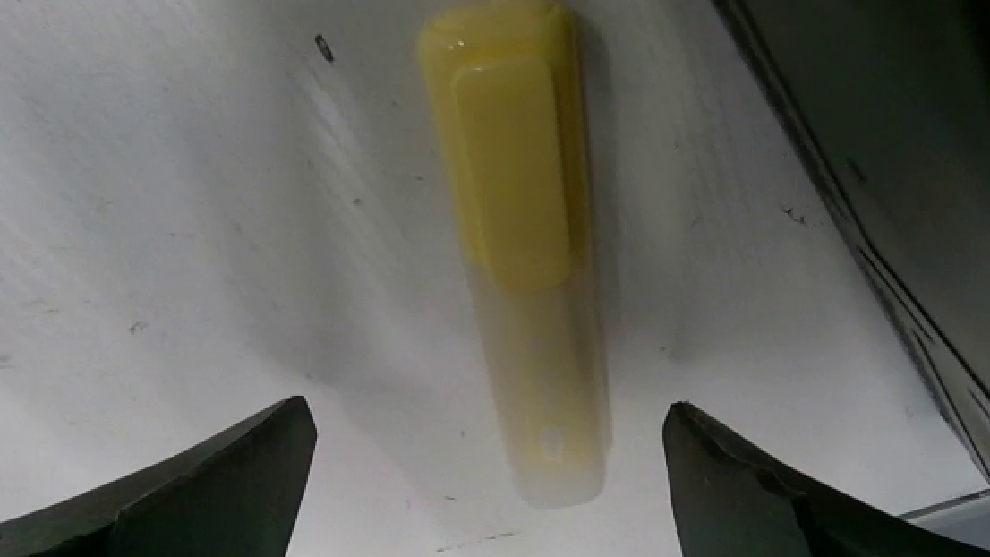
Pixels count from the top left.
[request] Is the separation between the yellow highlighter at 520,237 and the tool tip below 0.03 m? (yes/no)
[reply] No
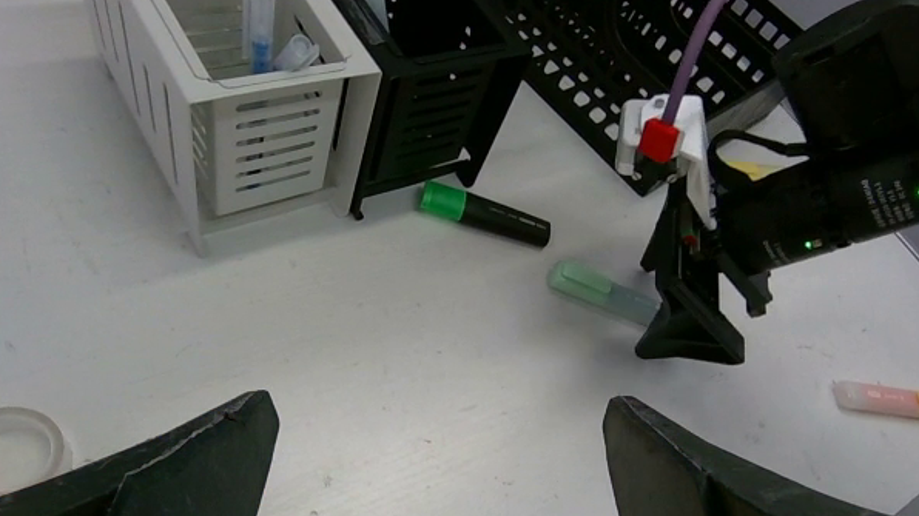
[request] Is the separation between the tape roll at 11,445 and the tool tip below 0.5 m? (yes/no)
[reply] Yes
